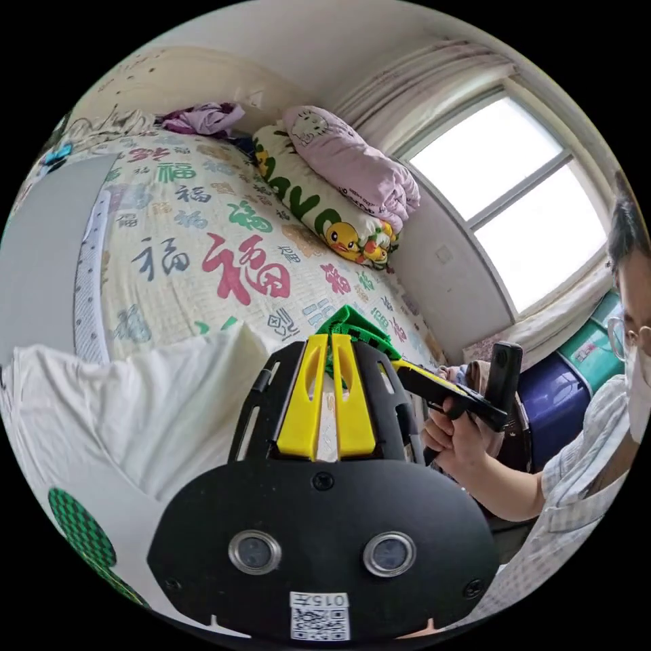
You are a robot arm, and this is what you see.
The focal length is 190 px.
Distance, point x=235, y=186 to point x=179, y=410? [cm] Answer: about 64.8 centimeters
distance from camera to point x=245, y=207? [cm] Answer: about 44.5 centimeters
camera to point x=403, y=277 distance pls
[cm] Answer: about 106.4 centimeters
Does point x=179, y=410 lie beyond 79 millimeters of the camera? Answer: yes
